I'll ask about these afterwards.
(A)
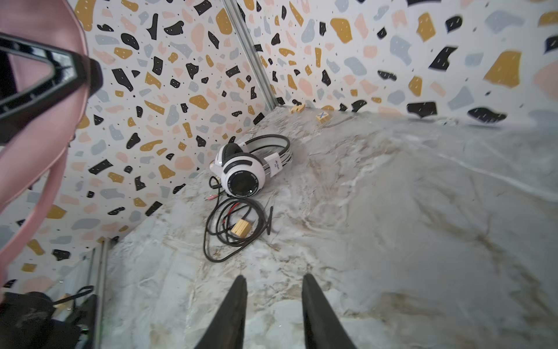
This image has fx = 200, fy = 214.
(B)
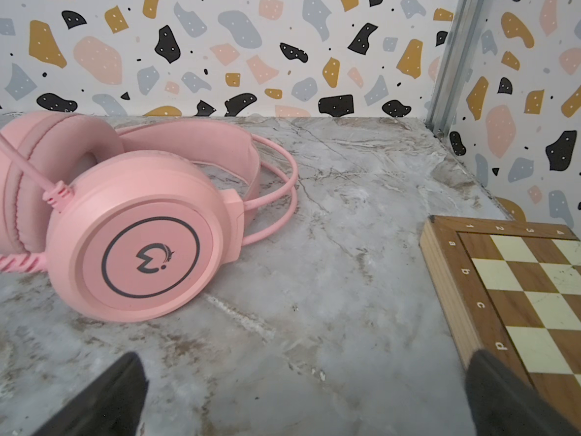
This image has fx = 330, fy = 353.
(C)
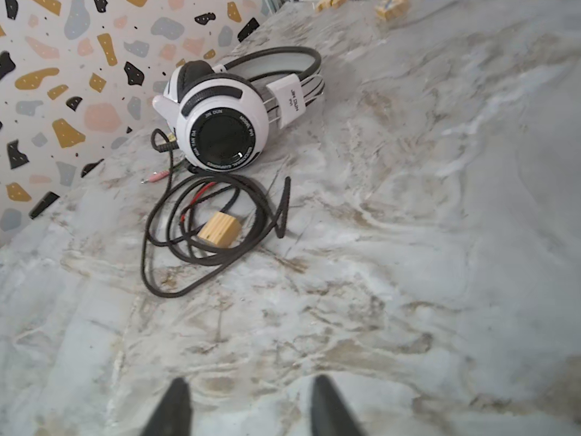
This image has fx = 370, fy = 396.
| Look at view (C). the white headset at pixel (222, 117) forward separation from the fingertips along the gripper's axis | 29 cm |
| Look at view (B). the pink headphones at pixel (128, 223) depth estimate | 18 cm |
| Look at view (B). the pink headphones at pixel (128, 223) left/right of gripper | left |
